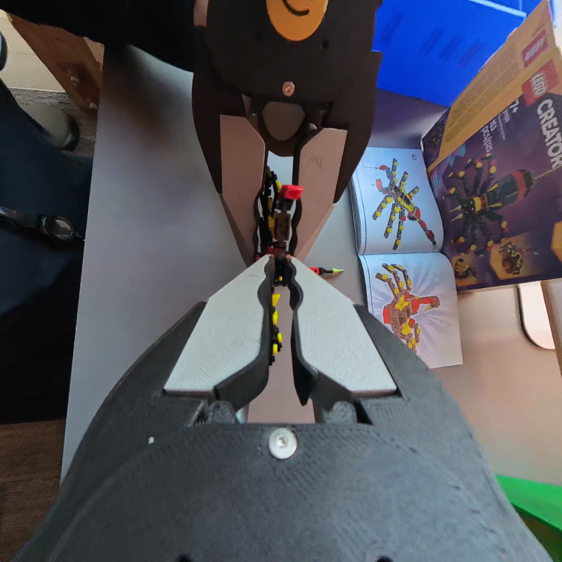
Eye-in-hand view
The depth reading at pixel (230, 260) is 24.7 centimeters.
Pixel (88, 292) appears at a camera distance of 22.4 centimeters.
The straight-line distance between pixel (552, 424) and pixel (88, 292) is 51.4 centimeters.
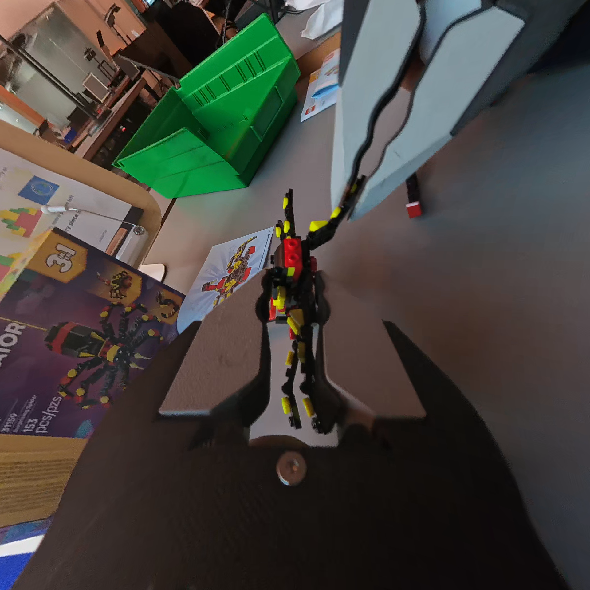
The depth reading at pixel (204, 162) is 33.2 centimeters.
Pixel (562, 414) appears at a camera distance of 11.0 centimeters.
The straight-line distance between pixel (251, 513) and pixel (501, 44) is 17.9 centimeters.
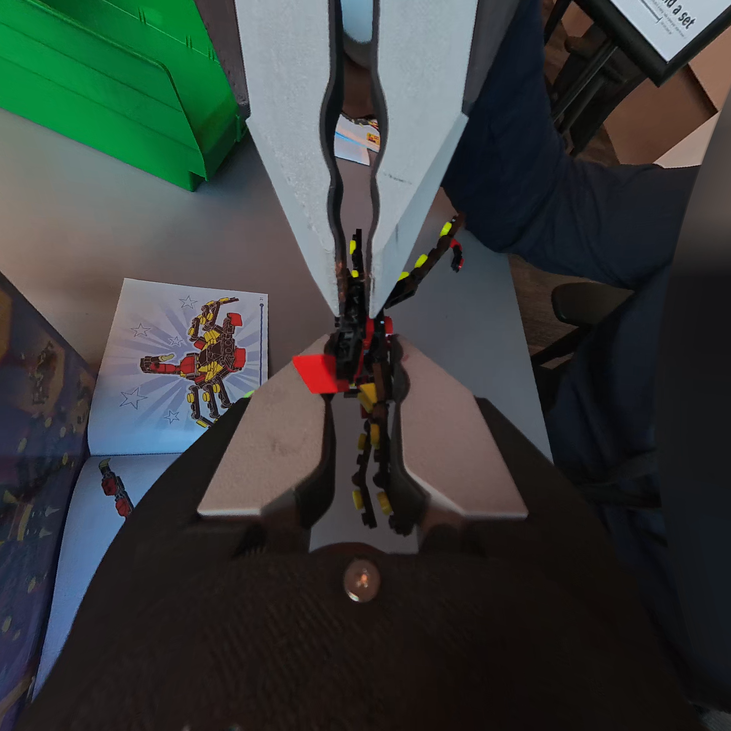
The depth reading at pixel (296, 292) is 27.8 centimeters.
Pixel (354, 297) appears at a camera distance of 11.5 centimeters.
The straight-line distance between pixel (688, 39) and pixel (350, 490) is 84.4 centimeters.
